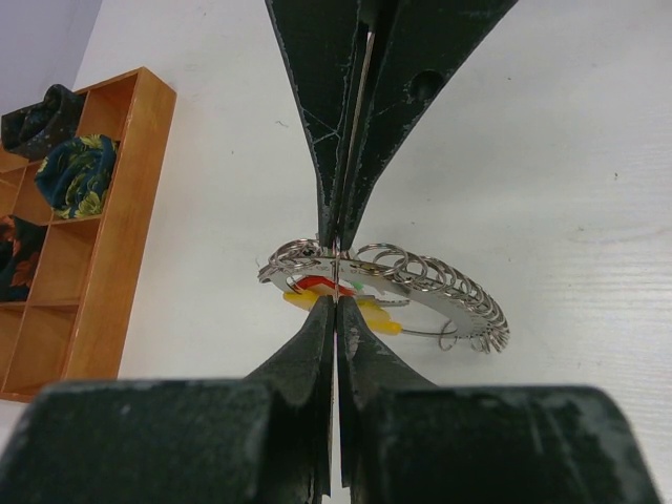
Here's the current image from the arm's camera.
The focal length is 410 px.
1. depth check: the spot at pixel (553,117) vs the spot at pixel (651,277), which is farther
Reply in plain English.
Of the spot at pixel (553,117) and the spot at pixel (651,277), the camera is farther from the spot at pixel (553,117).
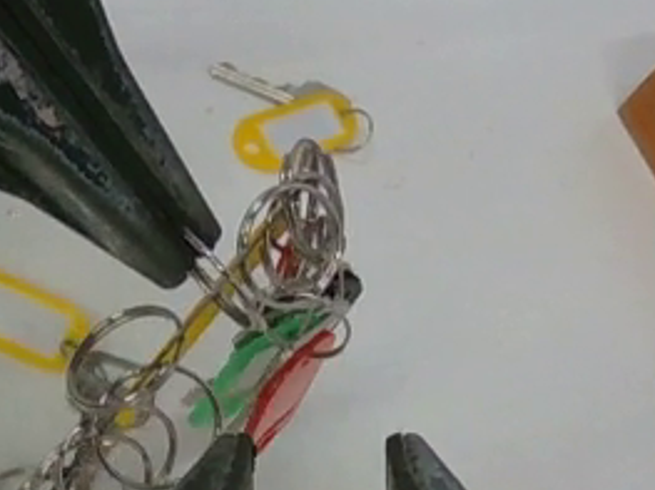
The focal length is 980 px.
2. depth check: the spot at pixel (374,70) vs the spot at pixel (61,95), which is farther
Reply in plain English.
Of the spot at pixel (374,70) and the spot at pixel (61,95), the camera is farther from the spot at pixel (374,70).
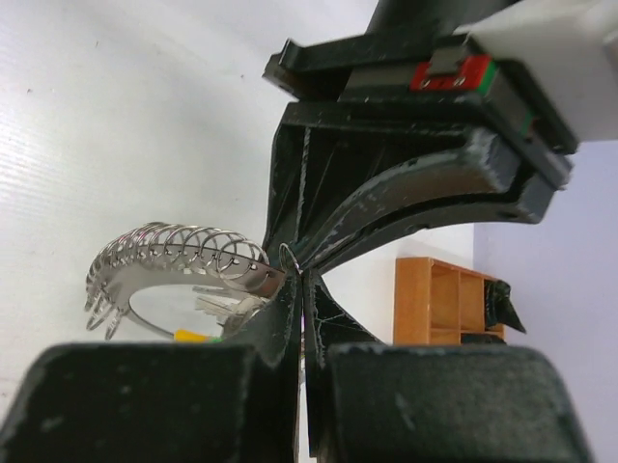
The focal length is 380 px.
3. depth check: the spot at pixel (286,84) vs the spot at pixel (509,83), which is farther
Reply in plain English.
Of the spot at pixel (286,84) and the spot at pixel (509,83), the camera is farther from the spot at pixel (286,84).
